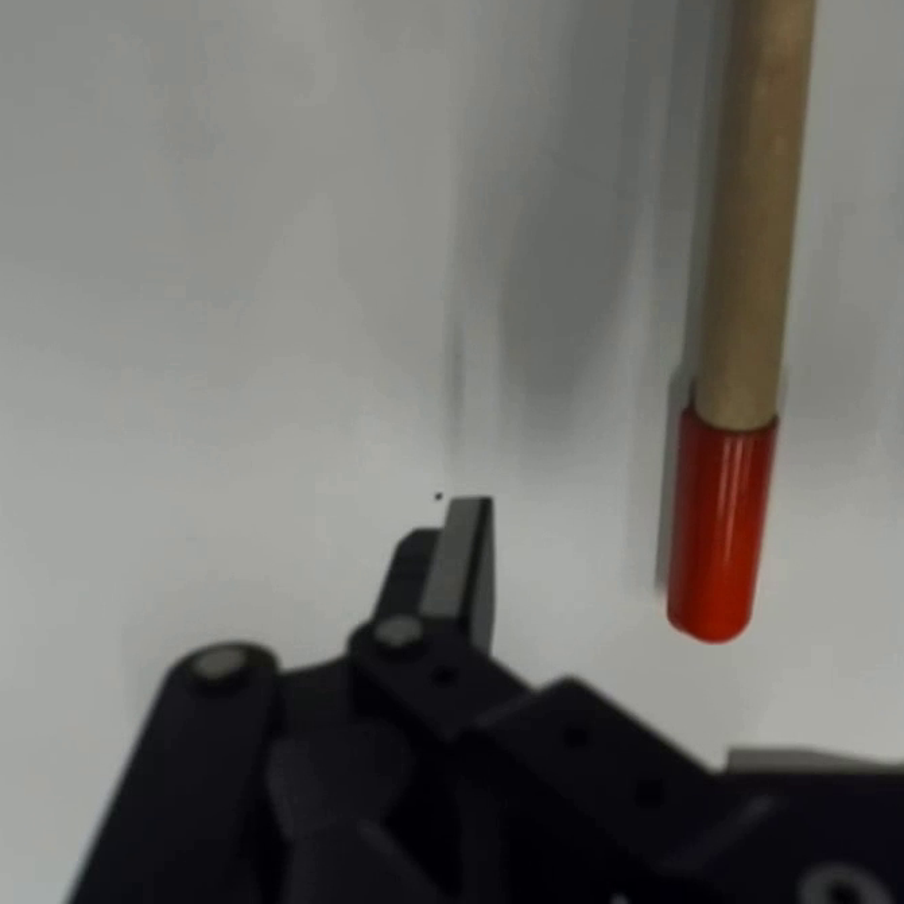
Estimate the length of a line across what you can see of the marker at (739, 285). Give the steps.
True size: about 1.4 cm
Edge pixels: (704, 281), (788, 291)
Size in the image = sqrt((788 - 704)^2 + (291 - 281)^2) = 85 px
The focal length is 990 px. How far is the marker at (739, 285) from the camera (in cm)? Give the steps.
Distance = focal length * true size / size in the image = 990 * 1.4 / 85 = 16.3 cm
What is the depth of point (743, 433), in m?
0.174
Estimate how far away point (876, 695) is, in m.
0.218
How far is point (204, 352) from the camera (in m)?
0.181
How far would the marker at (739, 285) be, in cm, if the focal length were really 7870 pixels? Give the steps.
Distance = focal length * true size / size in the image = 7870 * 1.4 / 85 = 129.6 cm
